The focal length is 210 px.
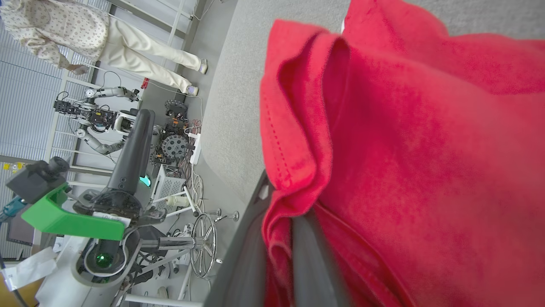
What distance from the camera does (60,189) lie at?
0.667 feet

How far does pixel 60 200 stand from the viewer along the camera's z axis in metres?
0.202

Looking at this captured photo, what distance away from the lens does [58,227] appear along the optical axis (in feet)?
0.577

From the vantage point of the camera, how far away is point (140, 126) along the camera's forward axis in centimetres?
22.8

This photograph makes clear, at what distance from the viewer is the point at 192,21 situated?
2.492 meters

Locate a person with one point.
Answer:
[106, 42]
